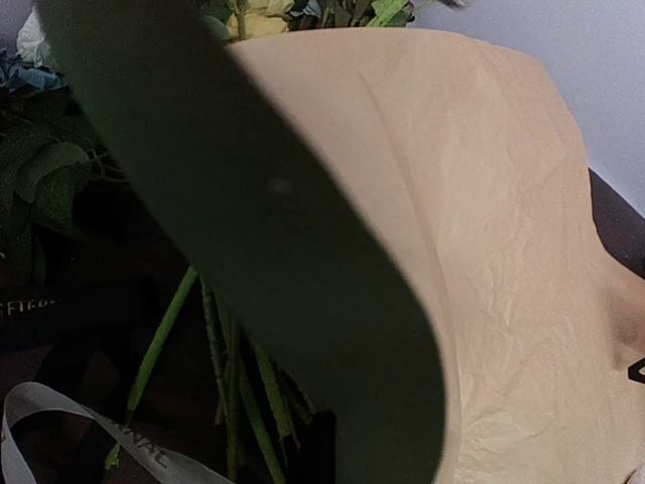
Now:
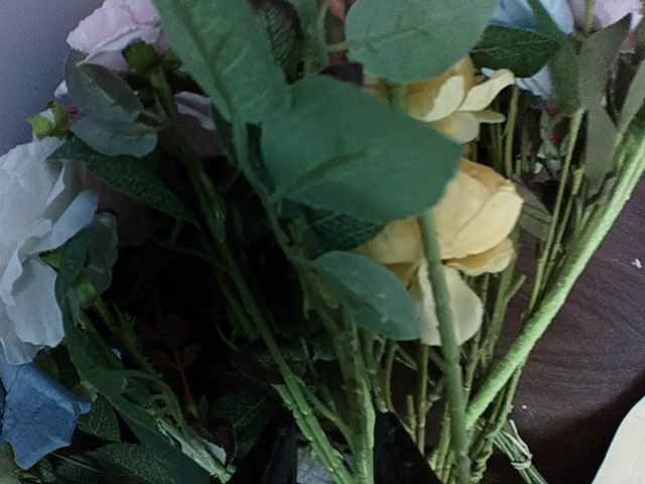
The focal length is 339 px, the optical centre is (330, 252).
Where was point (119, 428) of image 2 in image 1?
[65, 110]
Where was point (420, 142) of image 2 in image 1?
out of view
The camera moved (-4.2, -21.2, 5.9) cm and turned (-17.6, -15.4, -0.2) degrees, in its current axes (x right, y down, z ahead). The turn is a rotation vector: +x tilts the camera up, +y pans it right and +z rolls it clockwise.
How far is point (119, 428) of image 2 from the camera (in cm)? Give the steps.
In image 1: (65, 110)
Lens distortion: too large to triangulate
Depth ≈ 10.5 cm
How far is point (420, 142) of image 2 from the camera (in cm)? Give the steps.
In image 1: out of view, so can't triangulate
Depth ≈ 5.8 cm
